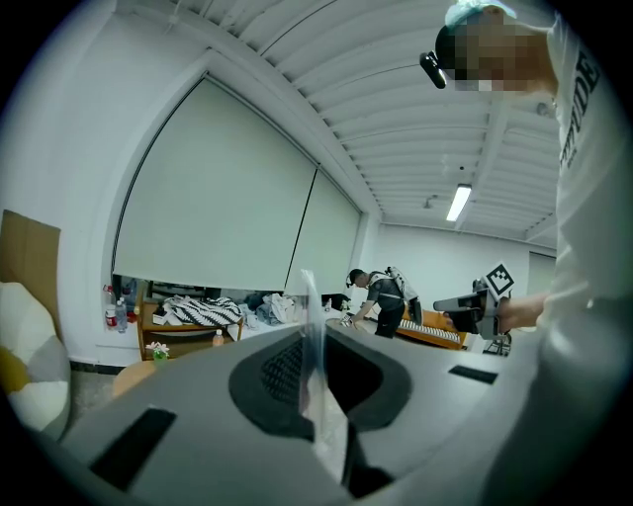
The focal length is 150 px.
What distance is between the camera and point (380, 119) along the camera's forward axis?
1.317m

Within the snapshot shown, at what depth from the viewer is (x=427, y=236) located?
3488 mm

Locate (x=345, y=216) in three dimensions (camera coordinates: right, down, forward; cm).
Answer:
(58.3, -71.2, 286.8)

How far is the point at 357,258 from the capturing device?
328.7 cm

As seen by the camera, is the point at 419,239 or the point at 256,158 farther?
the point at 419,239

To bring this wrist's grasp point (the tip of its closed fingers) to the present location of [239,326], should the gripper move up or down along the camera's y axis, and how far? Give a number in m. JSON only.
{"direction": "down", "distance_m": 0.496}

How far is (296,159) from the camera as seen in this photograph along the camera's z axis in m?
1.709

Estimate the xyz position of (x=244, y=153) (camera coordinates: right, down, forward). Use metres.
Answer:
(-0.691, -0.966, 1.213)

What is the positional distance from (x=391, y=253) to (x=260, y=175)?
147.40 inches

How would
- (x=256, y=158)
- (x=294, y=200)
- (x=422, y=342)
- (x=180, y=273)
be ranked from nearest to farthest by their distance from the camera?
(x=180, y=273) → (x=256, y=158) → (x=294, y=200) → (x=422, y=342)

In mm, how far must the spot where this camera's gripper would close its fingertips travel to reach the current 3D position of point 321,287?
2550

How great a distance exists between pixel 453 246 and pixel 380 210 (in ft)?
7.252

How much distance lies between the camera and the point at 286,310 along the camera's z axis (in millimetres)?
1734

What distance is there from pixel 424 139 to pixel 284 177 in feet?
5.972

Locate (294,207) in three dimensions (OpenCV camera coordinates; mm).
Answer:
(-275, -581, 1827)

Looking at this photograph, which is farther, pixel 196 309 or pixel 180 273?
pixel 180 273

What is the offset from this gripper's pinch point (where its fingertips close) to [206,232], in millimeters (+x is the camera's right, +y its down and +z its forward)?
(-942, -226, 990)

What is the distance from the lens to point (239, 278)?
1409mm

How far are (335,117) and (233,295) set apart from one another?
2.631 metres

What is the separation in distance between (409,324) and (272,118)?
14.394ft

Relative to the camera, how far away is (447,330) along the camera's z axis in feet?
8.226

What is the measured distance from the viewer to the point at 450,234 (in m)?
3.178

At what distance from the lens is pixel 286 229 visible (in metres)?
1.791

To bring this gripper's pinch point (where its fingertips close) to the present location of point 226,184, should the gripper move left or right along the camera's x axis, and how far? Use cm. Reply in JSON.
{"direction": "left", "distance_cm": 81.4}

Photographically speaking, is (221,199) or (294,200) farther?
(294,200)

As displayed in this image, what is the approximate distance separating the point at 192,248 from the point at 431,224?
4.741 meters

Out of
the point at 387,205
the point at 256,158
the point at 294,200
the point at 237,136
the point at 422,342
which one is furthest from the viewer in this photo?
the point at 387,205
